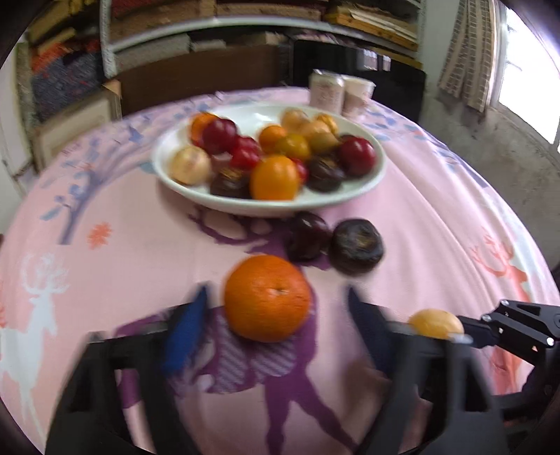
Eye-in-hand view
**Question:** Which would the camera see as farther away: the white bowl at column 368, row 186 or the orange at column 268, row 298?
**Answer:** The white bowl.

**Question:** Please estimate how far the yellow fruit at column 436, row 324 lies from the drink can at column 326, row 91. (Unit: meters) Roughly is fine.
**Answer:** 0.38 meters.

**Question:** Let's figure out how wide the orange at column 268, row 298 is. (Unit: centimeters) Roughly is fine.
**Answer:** 5 centimeters.

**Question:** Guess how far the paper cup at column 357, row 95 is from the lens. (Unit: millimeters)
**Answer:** 335 millimeters.

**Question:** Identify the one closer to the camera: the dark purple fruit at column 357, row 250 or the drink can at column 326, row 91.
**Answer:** The dark purple fruit.

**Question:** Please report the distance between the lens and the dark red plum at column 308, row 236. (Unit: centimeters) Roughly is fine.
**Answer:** 14 centimeters.

